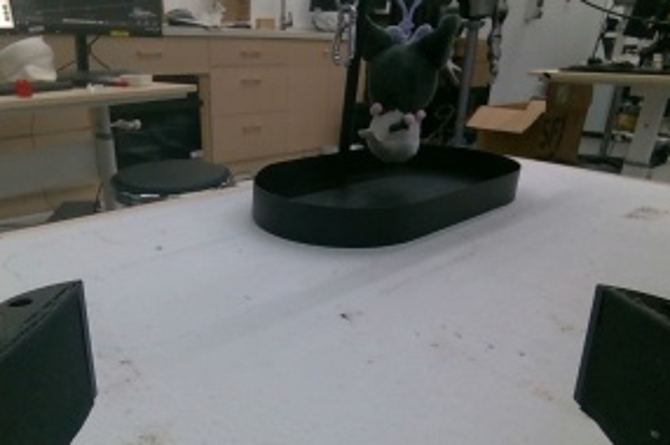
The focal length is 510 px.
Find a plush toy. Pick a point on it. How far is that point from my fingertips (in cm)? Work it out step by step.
Where the fingertips would meet: pixel (326, 309), depth ≈ 11.4 cm
Plush toy: pixel (406, 59), depth ≈ 44.2 cm
Forward = object depth - fingertip depth = 44.2 - 11.4 = 32.8 cm
Right of the fingertips ≈ 9.7 cm
Down from the fingertips ≈ -19.6 cm
Total distance = sqrt(forward^2 + right^2 + down^2) = sqrt(32.8^2 + 9.7^2 + (-19.6)^2) = 39.4 cm
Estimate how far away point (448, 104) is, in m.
3.171
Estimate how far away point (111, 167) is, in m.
1.991
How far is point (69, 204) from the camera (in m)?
2.284
